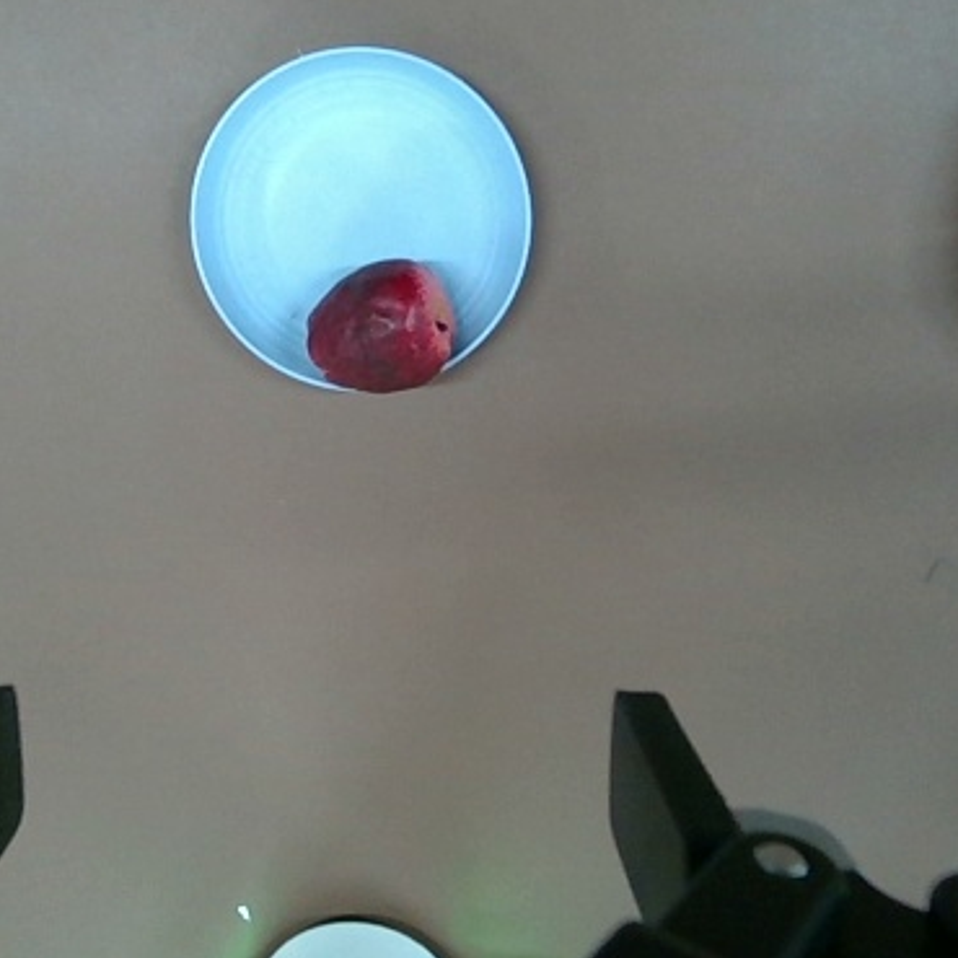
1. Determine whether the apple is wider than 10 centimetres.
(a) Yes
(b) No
(b) No
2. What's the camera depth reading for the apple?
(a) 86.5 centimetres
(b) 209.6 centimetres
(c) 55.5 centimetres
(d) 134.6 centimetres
(c) 55.5 centimetres
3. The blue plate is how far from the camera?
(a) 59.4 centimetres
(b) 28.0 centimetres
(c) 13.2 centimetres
(a) 59.4 centimetres
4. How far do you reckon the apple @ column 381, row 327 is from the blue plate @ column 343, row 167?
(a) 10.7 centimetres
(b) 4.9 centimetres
(a) 10.7 centimetres
